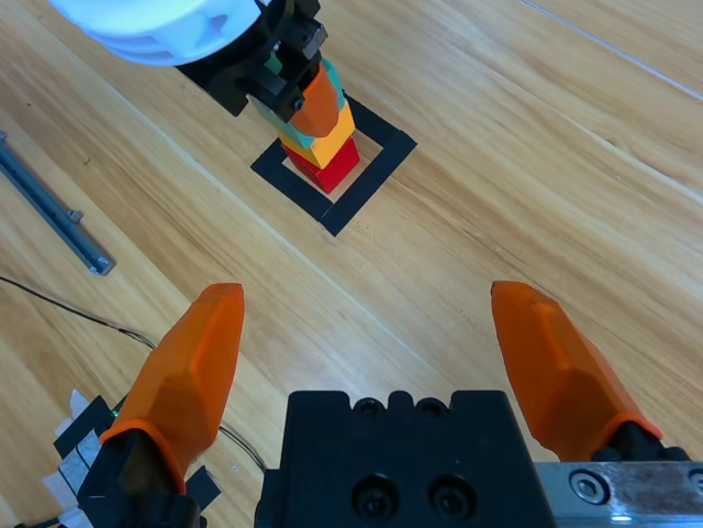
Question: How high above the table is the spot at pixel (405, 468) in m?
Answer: 0.253

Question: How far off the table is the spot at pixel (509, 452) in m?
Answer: 0.248

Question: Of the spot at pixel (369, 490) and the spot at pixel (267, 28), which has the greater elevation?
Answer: spot at pixel (369, 490)

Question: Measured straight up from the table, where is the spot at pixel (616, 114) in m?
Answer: 0.000

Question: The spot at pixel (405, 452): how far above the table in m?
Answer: 0.251

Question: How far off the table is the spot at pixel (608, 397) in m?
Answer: 0.226

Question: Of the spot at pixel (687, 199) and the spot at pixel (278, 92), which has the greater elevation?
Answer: spot at pixel (278, 92)

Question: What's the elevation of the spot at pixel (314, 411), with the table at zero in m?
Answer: 0.247

